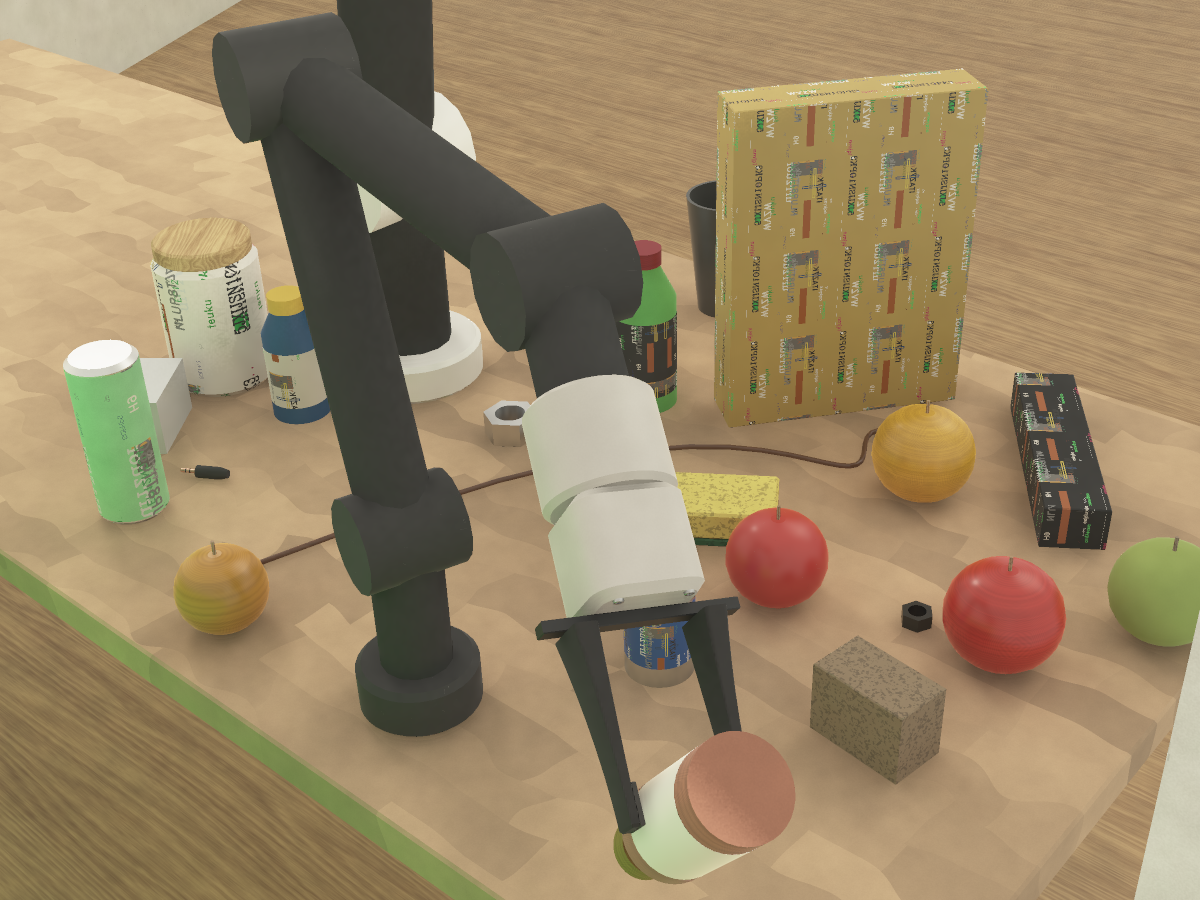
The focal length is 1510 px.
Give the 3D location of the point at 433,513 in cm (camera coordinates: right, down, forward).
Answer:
(-9.6, 3.7, 87.3)

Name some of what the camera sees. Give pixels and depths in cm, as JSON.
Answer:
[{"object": "plug", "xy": [208, 472], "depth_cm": 118.6}, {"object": "nut", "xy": [916, 616], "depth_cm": 100.3}]

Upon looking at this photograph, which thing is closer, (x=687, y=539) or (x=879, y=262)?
(x=687, y=539)

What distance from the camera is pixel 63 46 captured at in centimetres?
416.2

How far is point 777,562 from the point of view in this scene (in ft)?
3.255

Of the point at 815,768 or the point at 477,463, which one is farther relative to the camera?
the point at 477,463

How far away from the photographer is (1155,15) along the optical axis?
15.131 feet

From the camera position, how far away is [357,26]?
1.132 m

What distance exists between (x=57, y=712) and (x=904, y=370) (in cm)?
134.0

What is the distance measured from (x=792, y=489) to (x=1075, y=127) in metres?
2.985

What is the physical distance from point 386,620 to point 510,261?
29.0cm

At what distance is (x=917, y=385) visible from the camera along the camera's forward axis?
1.248 meters

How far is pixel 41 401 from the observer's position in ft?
4.289

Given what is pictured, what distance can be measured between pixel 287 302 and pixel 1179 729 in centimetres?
89.0

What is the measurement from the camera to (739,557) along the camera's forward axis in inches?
39.57

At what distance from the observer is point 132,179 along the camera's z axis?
1747mm

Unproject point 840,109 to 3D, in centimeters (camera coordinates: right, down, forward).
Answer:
(17.7, -25.0, 110.8)
